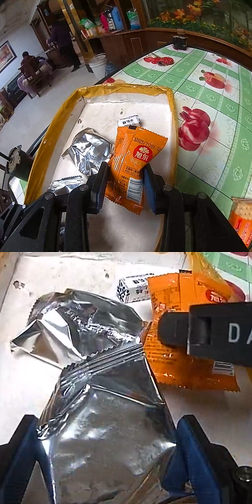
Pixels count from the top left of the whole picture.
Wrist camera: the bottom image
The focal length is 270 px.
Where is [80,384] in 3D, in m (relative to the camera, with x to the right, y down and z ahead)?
(-0.020, 0.003, 0.120)

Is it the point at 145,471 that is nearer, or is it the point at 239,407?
the point at 145,471

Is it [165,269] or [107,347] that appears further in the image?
[165,269]

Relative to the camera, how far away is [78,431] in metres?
0.107

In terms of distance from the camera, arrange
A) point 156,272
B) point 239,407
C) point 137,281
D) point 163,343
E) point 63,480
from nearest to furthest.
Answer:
1. point 63,480
2. point 163,343
3. point 239,407
4. point 137,281
5. point 156,272

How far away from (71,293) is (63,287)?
51mm

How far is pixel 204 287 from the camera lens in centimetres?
17.1

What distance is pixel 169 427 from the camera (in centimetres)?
11.5

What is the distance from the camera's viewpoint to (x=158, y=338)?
163 millimetres

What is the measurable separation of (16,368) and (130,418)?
0.309 ft

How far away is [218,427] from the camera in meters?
0.172

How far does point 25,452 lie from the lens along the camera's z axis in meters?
0.097

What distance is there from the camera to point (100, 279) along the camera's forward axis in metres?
0.243

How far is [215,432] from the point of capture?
170 millimetres

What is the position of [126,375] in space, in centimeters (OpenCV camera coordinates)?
(0.0, -0.1, 12.6)

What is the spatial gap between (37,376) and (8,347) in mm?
32
